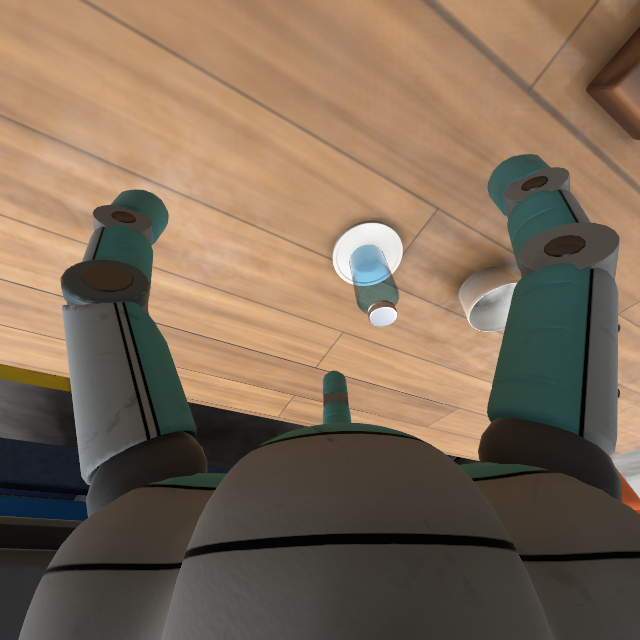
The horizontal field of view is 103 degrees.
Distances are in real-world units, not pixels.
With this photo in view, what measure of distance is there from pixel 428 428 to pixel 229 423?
7.418 ft

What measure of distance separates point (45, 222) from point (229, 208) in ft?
0.84

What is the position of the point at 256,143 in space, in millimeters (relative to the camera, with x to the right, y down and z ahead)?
(-73, -202, 287)

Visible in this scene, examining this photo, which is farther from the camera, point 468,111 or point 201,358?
point 201,358

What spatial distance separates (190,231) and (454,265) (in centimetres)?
40.0

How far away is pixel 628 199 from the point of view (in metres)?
0.33

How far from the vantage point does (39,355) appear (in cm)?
53.5

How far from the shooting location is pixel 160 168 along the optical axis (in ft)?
0.99

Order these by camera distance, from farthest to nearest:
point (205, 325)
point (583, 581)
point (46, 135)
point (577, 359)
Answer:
point (205, 325) > point (46, 135) > point (577, 359) > point (583, 581)

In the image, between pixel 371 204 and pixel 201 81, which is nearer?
pixel 201 81

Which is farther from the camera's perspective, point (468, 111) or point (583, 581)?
point (468, 111)

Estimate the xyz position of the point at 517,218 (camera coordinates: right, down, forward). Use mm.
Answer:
(75, -39, 95)

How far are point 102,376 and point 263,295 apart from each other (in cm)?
37.9

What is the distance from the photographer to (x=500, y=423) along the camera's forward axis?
58mm

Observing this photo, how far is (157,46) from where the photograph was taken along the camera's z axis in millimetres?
235

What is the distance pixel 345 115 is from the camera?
0.889 feet

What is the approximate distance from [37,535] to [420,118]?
1838 millimetres

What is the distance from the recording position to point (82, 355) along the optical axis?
65mm

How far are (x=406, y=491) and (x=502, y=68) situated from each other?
386 millimetres

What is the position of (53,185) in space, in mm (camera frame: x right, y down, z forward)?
(-333, -168, 314)

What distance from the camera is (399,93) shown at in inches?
10.21

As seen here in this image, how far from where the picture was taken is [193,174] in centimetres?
30.7

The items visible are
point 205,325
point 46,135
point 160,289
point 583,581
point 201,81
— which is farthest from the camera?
point 205,325
